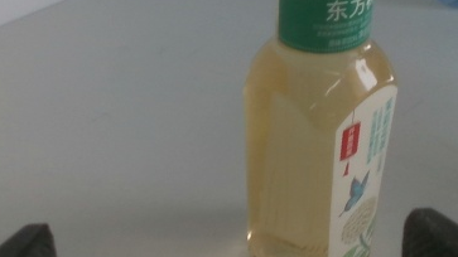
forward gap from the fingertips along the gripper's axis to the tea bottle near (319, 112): 11.6 cm.
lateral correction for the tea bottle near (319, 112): 3.8 cm to the right.
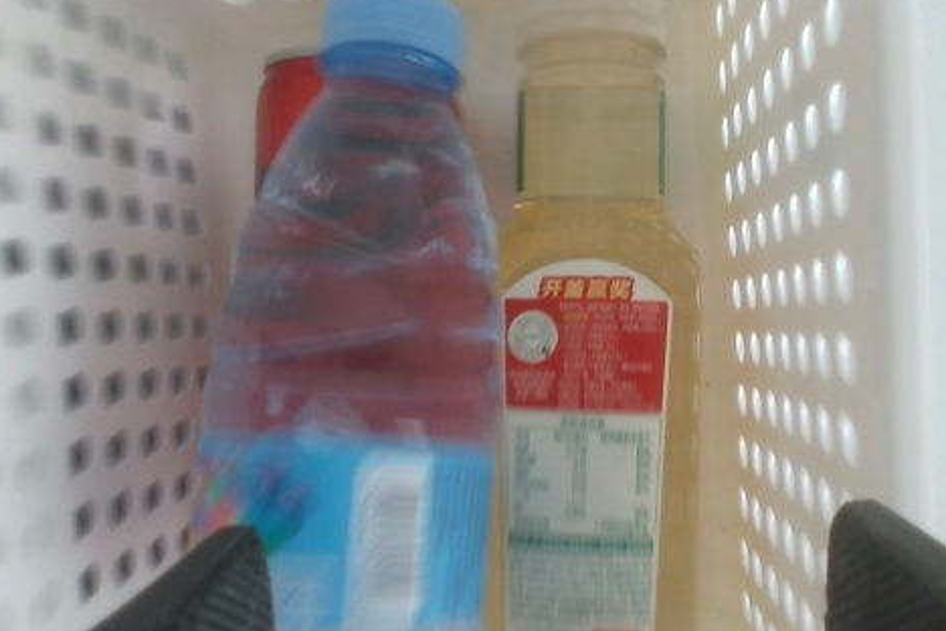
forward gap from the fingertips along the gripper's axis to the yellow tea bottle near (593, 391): 10.8 cm.
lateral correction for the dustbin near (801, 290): 6.1 cm to the right.
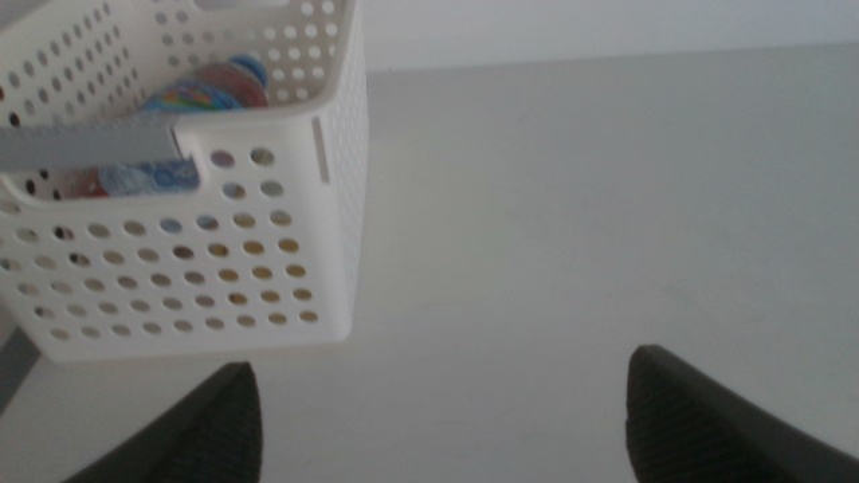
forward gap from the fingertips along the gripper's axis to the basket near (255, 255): 15.1 cm.
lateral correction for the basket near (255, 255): 8.2 cm to the left.
